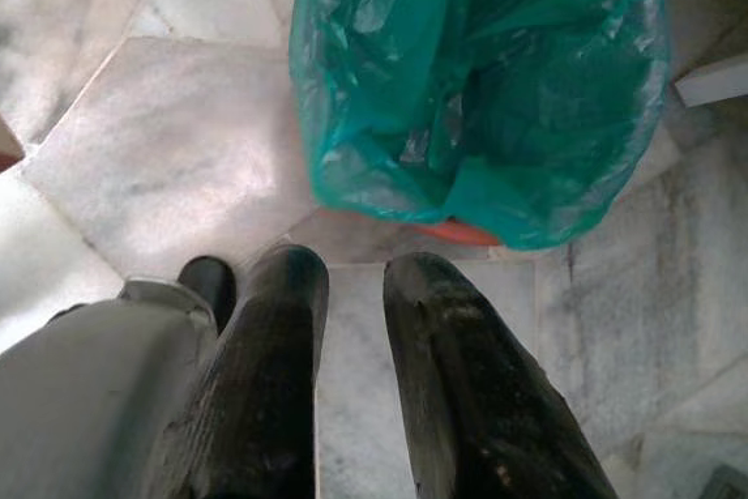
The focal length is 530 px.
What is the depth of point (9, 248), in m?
0.590
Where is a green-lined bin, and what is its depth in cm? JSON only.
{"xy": [487, 75], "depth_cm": 53.2}
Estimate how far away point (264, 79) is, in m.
0.612
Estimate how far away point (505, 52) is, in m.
0.492
